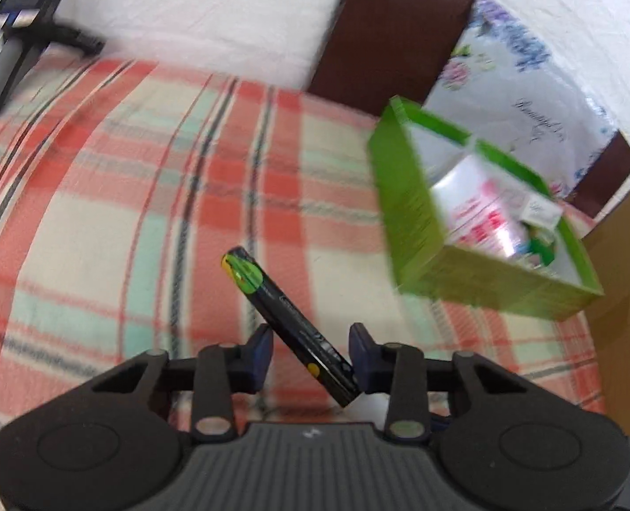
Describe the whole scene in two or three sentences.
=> A black gripper is seen over a red, cream and pale green checked cloth, with a slim black stick-like object with green and yellow markings near its fingers. To the right is an open green box containing plastic-wrapped items, with a white floral-patterned item behind it. The background is mostly white, with dark brown areas.
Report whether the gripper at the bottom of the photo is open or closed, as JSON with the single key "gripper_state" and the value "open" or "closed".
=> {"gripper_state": "open"}
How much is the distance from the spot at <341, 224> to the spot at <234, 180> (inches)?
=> 3.7 in
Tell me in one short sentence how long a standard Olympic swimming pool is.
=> A standard Olympic swimming pool is 50 metres long.
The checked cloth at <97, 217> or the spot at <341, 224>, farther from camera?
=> The spot at <341, 224>
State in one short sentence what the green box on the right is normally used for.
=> It is normally used for holding and storing small items.
